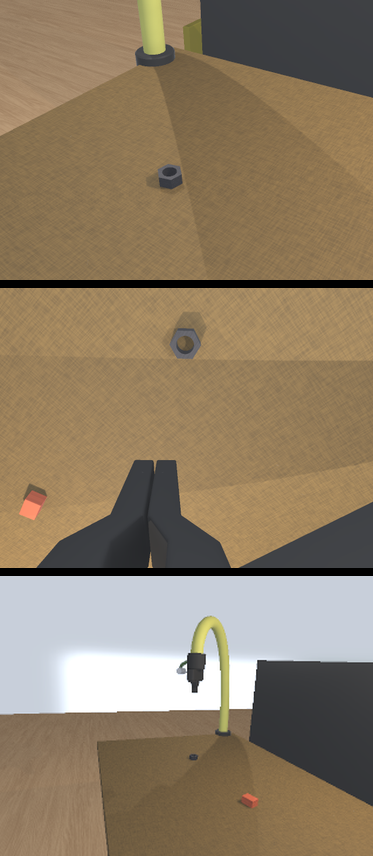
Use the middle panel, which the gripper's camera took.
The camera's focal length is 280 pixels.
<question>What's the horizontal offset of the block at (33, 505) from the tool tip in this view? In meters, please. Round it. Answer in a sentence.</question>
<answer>The arm's lateral step to align the jaws with the block at (33, 505) is 0.24 m to the left.</answer>
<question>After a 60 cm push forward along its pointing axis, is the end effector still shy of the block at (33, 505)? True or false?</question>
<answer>false</answer>
